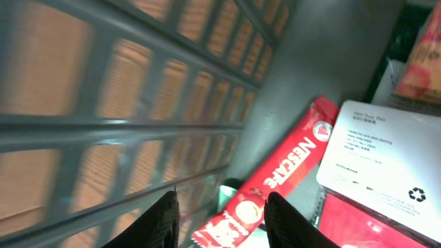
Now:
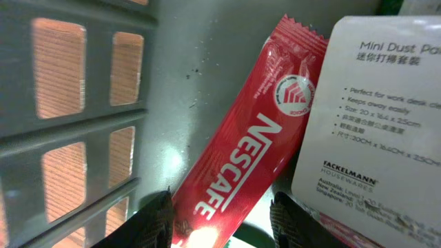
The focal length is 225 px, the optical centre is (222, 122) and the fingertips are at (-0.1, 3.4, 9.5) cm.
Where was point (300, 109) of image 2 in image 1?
[325, 138]
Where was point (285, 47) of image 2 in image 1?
[320, 108]
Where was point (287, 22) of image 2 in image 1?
[322, 98]
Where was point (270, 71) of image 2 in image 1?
[312, 118]
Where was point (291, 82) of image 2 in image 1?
[321, 124]
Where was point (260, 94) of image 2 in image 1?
[306, 128]
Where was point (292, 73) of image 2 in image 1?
[322, 120]
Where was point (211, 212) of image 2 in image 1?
[274, 184]
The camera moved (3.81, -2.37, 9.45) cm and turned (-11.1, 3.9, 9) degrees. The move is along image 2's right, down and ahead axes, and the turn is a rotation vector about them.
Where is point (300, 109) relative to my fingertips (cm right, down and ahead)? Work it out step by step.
In image 1: (325, 138)
Lens distortion: small, but the shift is too small to rely on once the turn is undone
Depth ≈ 7.7 cm
Right of the camera = (x - centre x) · depth / focal length = (300 - 222) · 7.7 / 225 = 2.7 cm
Down from the camera = (y - centre y) · depth / focal length = (109 - 122) · 7.7 / 225 = -0.4 cm
From the fingertips = (right, down, depth) - fingertips = (2.7, -0.4, 7.7) - (-0.1, 3.4, 9.5) = (2.8, -3.8, -1.8) cm
Between the fingers? no
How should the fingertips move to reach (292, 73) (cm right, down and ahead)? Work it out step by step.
In image 1: (322, 120)
Lens distortion: small, but the shift is too small to rely on once the turn is undone
Depth ≈ 7.6 cm
Right of the camera = (x - centre x) · depth / focal length = (292 - 222) · 7.6 / 225 = 2.4 cm
Down from the camera = (y - centre y) · depth / focal length = (73 - 122) · 7.6 / 225 = -1.7 cm
From the fingertips = (right, down, depth) - fingertips = (2.4, -1.7, 7.6) - (-0.1, 3.4, 9.5) = (2.5, -5.1, -1.9) cm
Between the fingers? no
